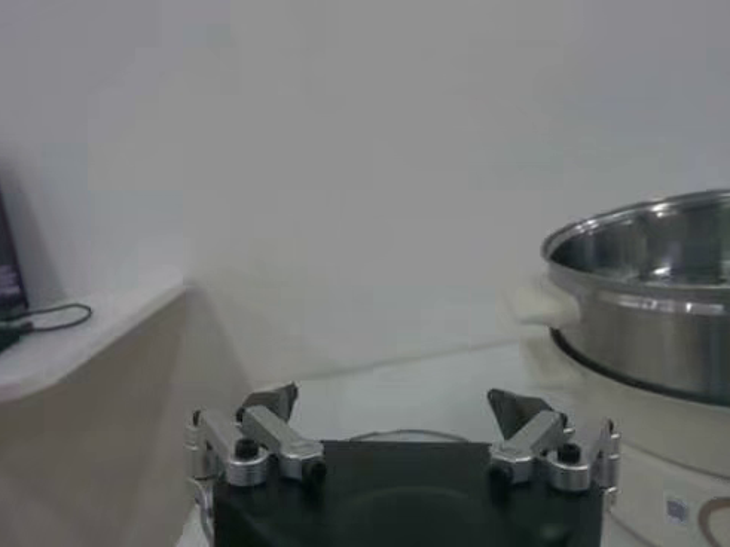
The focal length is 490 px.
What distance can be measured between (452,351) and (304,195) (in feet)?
1.084

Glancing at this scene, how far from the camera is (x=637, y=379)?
1.080 feet

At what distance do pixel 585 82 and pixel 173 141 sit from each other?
0.591m

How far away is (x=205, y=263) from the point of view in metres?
0.767

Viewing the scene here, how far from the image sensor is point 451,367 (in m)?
0.717

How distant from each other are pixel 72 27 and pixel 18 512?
0.858 meters

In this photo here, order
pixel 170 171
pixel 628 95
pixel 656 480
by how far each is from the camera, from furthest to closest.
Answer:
pixel 170 171
pixel 628 95
pixel 656 480

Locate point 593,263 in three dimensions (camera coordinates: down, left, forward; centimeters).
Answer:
(-1.0, -23.1, 48.7)

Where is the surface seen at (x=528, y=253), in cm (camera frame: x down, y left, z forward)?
(-3.0, -24.4, 72.4)

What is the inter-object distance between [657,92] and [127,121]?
751 mm

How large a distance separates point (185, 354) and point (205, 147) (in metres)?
0.334

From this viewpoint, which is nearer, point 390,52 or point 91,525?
point 390,52

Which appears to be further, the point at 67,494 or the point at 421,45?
the point at 67,494

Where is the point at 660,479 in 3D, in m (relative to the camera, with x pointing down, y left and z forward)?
(0.150, -0.216, 0.348)

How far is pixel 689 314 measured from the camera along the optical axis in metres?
0.287

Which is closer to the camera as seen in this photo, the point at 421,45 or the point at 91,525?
the point at 421,45

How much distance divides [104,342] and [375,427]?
33.3 centimetres

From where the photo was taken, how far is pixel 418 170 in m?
0.707

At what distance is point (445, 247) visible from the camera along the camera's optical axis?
0.732 meters

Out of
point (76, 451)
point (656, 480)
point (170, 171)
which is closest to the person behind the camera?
point (656, 480)

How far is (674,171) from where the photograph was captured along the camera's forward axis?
672 mm

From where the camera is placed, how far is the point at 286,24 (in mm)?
674

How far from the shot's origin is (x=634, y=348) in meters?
0.322
